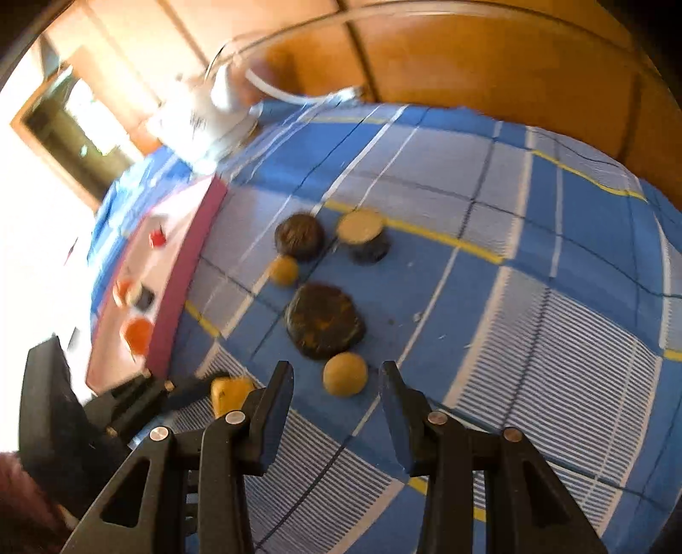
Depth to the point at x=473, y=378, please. ~13.4cm
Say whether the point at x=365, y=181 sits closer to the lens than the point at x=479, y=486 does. nope
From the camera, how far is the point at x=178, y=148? ~33.4cm
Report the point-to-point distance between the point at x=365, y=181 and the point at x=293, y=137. ~17.0cm
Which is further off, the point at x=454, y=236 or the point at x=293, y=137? the point at x=293, y=137
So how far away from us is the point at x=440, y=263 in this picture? ~17.3cm
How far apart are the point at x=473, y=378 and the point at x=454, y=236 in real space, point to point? ~10.3cm
